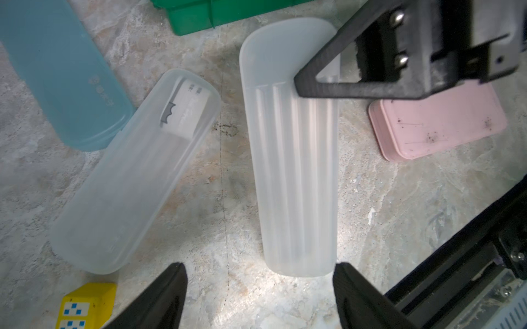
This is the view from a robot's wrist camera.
Operator: Teleop check — nudging the hand 5 centimetres forward, would it still be short of the yellow cube located at (86, 305)? Yes or no?
Robot: no
Operator: Does the hand have to go higher or lower in its camera image to point at the yellow cube located at (86, 305)?
Robot: down
Operator: What does the arm have to do, in the gripper's frame, to bring its fingertips to the blue case located at (55, 57) in centimetres? Say it as you would aloud.
Robot: twenty-two centimetres to the left; ten centimetres up; seventeen centimetres forward
Operator: Along the gripper's pointing direction, how far is the fingertip plane from the pink case located at (418, 128) in centimetres? Say it as you would aloud.
Robot: seventeen centimetres
